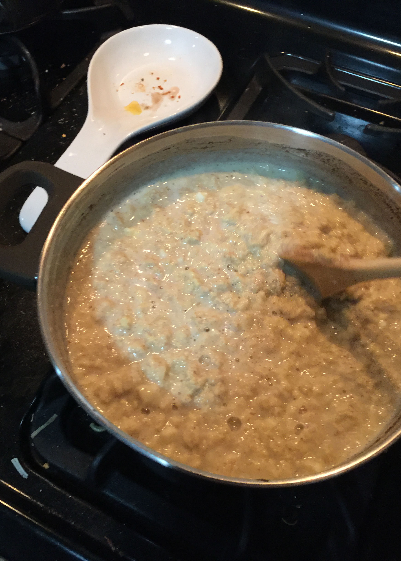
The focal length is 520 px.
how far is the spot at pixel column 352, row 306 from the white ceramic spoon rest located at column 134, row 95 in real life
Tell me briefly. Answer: Roughly 26.5 centimetres in a straight line.
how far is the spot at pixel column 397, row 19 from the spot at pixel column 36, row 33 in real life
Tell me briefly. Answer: Roughly 32.6 centimetres in a straight line.
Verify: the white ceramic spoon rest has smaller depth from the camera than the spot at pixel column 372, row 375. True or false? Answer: False.
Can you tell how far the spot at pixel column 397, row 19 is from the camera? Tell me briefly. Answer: Looks like 45.1 centimetres.
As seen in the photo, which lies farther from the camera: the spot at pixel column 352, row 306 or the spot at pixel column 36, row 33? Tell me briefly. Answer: The spot at pixel column 36, row 33, it's more distant.
